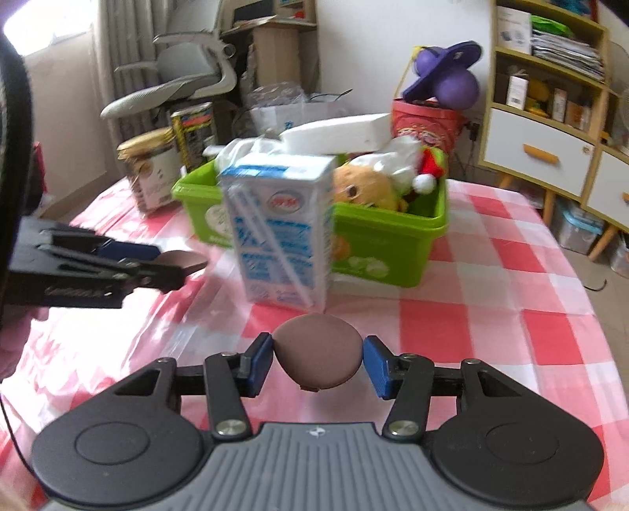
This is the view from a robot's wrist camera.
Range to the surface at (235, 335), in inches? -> 8in
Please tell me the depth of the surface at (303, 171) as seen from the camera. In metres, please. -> 0.16m
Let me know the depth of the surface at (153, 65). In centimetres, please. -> 106cm
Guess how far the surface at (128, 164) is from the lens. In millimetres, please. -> 311mm
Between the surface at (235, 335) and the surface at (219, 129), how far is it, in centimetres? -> 182cm
